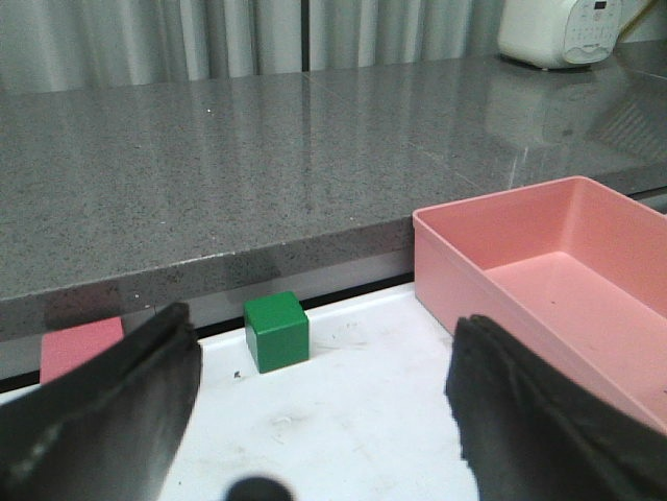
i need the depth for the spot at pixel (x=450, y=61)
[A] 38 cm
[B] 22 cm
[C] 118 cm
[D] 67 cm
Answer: C
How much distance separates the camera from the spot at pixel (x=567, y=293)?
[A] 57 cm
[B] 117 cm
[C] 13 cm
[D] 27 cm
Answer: A
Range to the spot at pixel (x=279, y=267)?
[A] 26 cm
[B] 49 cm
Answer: B
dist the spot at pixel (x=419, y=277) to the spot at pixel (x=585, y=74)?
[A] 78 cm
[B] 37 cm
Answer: A
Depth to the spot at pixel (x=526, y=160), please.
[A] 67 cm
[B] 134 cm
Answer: A
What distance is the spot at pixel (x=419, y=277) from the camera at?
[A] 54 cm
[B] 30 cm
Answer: A
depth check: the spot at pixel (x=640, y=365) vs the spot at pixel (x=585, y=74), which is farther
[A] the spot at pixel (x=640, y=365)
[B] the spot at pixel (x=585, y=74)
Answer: B
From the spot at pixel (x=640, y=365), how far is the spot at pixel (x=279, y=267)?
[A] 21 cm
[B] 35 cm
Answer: B
